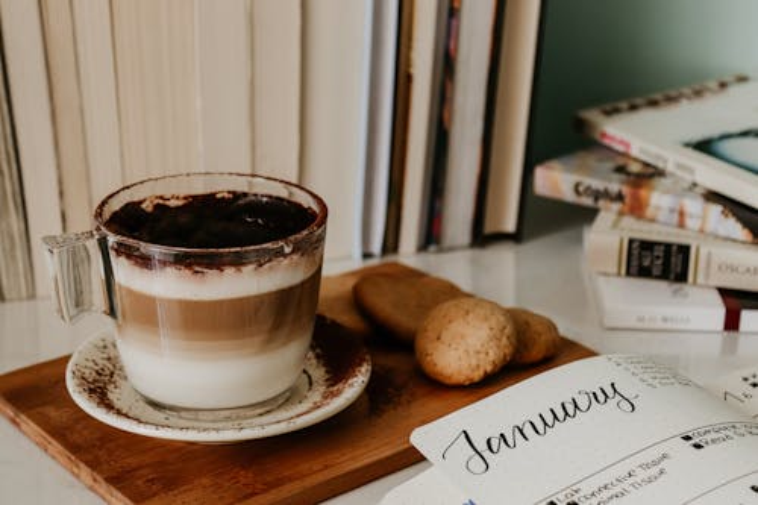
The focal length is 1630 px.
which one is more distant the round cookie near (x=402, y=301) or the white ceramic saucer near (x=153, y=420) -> The round cookie.
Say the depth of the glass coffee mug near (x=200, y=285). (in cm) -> 68.9 cm.
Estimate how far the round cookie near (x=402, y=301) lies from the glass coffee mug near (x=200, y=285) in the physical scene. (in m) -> 0.180 m.
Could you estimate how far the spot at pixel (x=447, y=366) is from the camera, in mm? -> 769 mm.
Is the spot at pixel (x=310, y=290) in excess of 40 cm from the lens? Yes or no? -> Yes.
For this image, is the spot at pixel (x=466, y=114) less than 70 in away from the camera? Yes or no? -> Yes.
